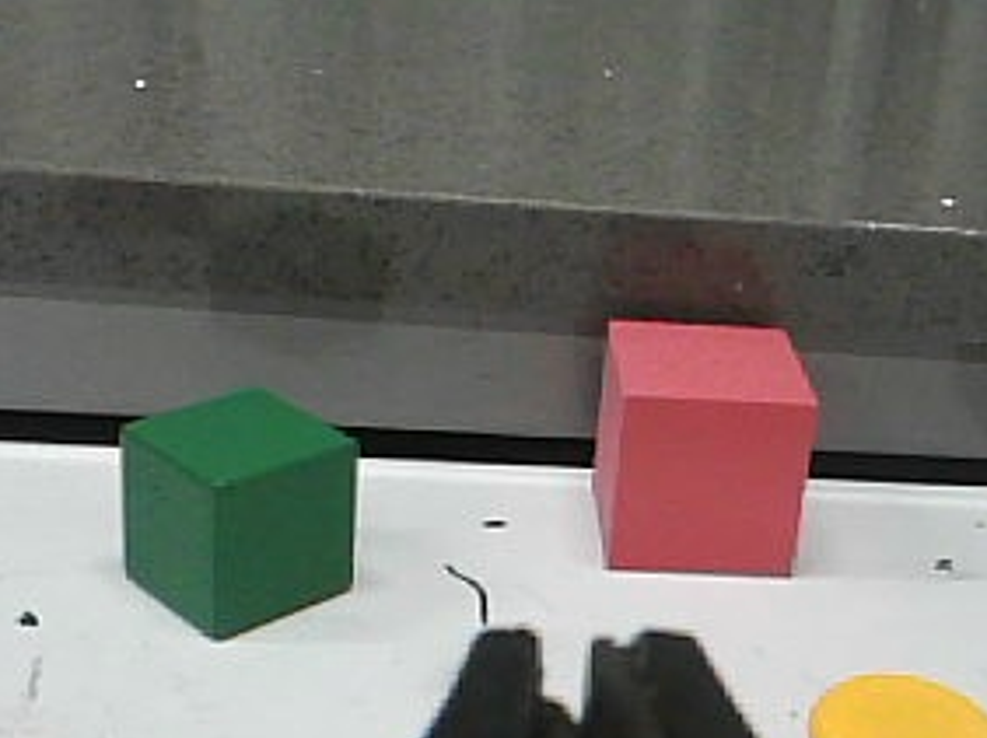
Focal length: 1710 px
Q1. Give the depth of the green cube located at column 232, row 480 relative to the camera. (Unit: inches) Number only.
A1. 18.2

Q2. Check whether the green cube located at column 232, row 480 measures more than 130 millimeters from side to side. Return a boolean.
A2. False

